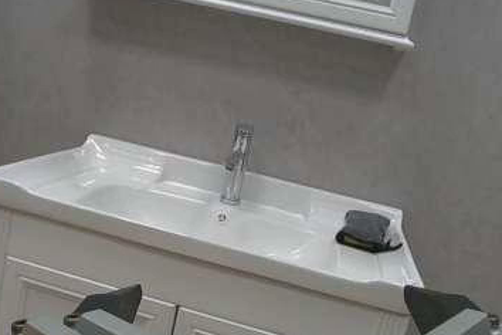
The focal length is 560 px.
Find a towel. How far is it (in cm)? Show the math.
Position in the image: (369, 230)
Opposite edges: (343, 224), (401, 240)
Size in pixels = sqrt((401 - 343)**2 + (240 - 224)**2) = 60 px
True size ~ 12.8 cm
Depth = focal length * true size / size in pixels = 560 * 12.8 / 60 = 119.5 cm
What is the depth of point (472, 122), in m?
1.282
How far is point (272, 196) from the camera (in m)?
1.354
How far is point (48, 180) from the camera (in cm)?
112.1
